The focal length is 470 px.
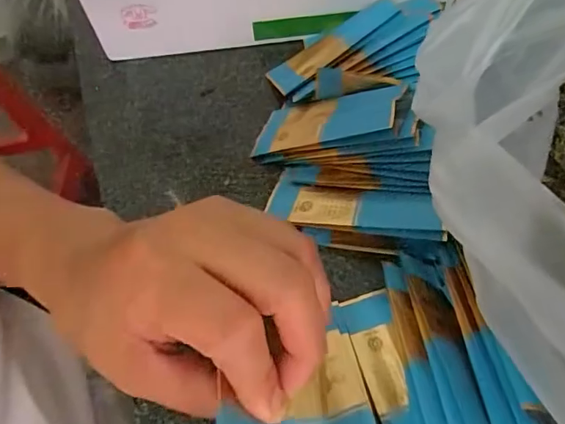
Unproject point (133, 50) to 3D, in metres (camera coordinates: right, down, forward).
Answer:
(-0.142, -0.155, 0.446)

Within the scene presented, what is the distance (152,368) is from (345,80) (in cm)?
25.2

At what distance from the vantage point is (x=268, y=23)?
1.425 ft

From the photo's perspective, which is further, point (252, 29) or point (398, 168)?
point (252, 29)

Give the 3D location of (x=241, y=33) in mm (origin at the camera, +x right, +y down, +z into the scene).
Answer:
(-40, -172, 439)

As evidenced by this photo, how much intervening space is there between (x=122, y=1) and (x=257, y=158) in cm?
19.0

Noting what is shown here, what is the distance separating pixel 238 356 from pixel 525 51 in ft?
0.642

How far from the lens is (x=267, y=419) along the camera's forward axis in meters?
0.186

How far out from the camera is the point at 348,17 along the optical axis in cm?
42.4

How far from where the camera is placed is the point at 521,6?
0.218 m

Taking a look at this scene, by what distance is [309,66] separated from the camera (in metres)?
0.404

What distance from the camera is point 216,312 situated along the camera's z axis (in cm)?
16.9

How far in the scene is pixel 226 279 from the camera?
18.0 centimetres

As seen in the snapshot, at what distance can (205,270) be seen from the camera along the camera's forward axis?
0.180m

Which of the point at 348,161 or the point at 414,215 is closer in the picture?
the point at 414,215

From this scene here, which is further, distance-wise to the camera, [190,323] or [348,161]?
[348,161]

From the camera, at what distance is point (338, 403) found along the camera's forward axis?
262mm

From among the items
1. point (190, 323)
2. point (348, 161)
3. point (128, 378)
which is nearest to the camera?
point (190, 323)

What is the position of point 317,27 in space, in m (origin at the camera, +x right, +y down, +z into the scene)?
(0.034, -0.180, 0.438)

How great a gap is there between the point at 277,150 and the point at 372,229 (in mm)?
100

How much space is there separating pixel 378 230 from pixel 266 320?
0.145 meters

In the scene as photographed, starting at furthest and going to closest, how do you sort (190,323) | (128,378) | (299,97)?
(299,97) > (128,378) > (190,323)
